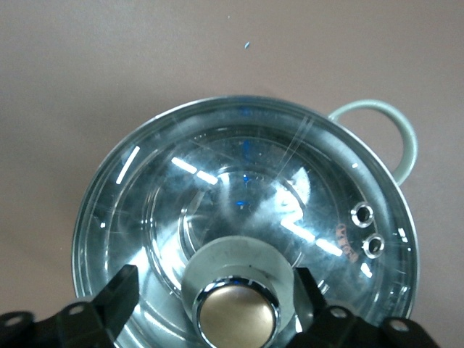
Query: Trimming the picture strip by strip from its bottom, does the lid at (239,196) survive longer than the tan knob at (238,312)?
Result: Yes
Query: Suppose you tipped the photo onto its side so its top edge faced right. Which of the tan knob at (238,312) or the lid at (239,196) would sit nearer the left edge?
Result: The tan knob
